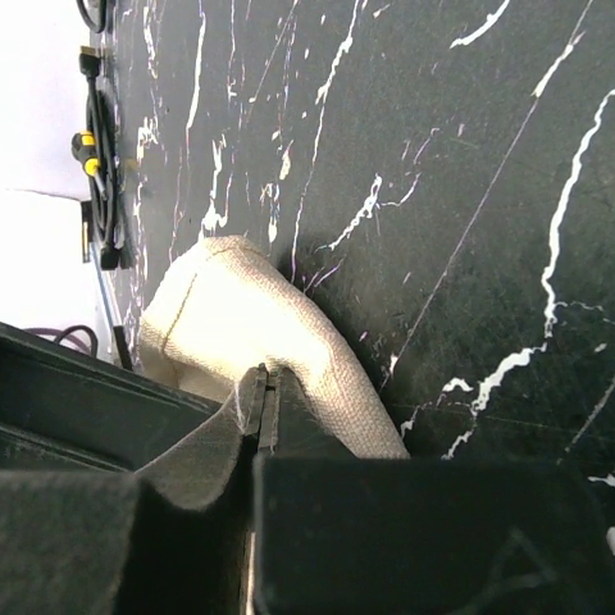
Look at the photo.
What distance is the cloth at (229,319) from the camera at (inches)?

6.0 in.

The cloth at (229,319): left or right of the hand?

Left.

